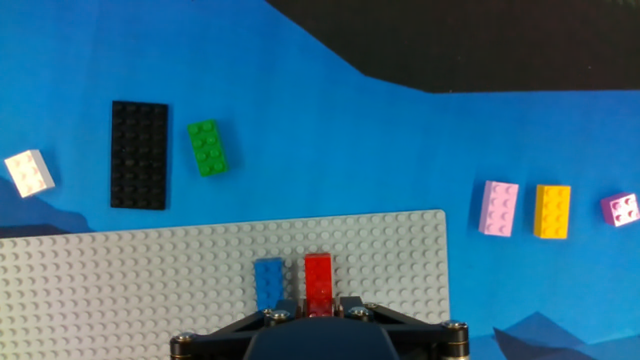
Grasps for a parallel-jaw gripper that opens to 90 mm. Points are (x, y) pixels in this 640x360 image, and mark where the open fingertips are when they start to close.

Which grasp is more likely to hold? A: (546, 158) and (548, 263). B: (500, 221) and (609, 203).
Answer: A

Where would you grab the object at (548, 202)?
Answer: [[542, 264], [557, 157]]

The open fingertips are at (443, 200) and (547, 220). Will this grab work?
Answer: No

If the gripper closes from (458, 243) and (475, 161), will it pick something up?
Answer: No

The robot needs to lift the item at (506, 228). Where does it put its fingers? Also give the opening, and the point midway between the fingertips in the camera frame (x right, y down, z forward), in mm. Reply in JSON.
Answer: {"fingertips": [[497, 158], [498, 255]], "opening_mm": 61, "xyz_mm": [108, 13, 282]}

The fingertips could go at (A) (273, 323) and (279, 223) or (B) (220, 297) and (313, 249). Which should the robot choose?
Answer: A

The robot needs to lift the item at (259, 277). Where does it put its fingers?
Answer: [[260, 230], [276, 314]]

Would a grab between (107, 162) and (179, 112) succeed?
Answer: No

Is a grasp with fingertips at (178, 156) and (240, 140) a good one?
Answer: Yes

